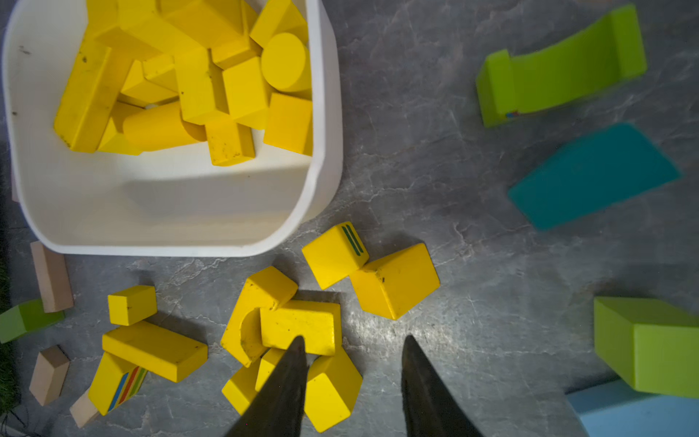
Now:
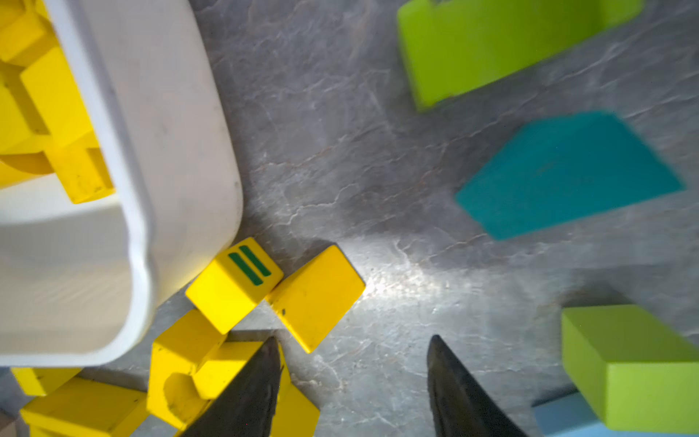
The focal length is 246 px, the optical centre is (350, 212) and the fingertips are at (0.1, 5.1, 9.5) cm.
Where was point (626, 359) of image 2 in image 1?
[650, 323]
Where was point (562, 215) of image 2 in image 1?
[594, 204]
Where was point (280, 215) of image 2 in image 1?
[363, 194]
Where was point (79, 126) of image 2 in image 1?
[251, 107]
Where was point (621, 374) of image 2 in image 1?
[646, 335]
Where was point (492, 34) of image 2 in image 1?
[547, 78]
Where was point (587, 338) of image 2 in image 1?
[615, 311]
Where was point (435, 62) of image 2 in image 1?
[509, 88]
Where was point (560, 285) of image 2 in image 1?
[592, 276]
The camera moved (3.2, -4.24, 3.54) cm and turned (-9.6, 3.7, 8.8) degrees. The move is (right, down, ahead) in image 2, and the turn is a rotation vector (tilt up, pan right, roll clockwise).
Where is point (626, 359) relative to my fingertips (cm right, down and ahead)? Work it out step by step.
Same point in image 1: (650, 323)
Lens distortion: small
With the camera's turn undone = (650, 323) rotated by (9.6, -3.7, -8.8) degrees = (611, 231)
Shift in y = 231 - 359 = -128 px
Pixels from centre = 231 - 212 = 19 px
Depth = (focal length · move down - pixels from centre · move ahead) / shift = (246 · (-4.24) - 19 · 3.54) / (-128) = (-1043.04 - 67.26) / (-128) = -1110.3 / (-128) = 8.7 cm
Right of the camera ≈ 9.8 cm
Down from the camera ≈ 4.9 cm
Offset = (right, down, depth) - fingertips = (9.8, 4.9, 8.7) - (0.1, 5.1, 9.5) = (9.7, -0.2, -0.8) cm
Is that point where the fingertips would close? no
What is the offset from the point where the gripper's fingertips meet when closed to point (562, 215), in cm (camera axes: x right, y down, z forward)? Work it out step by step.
Same point in image 1: (594, 204)
Lens distortion: small
With the camera's turn undone = (594, 204) rotated by (9.6, -3.7, -8.8) degrees = (564, 129)
Shift in y = 129 - 215 = -86 px
Pixels from centre = 129 - 212 = -83 px
Depth = (focal length · move down - pixels from centre · move ahead) / shift = (246 · (-4.24) - (-83) · 3.54) / (-86) = (-1043.04 - (-293.82)) / (-86) = -749.22 / (-86) = 8.7 cm
Right of the camera = (x - centre x) · depth / focal length = (562 - 350) · 8.7 / 246 = 7.5 cm
Down from the camera = (y - centre y) · depth / focal length = (215 - 212) · 8.7 / 246 = 0.1 cm
Offset = (right, down, depth) - fingertips = (7.5, 0.1, 8.7) - (0.1, 5.1, 9.5) = (7.4, -5.0, -0.8) cm
Is that point where the fingertips would close? no
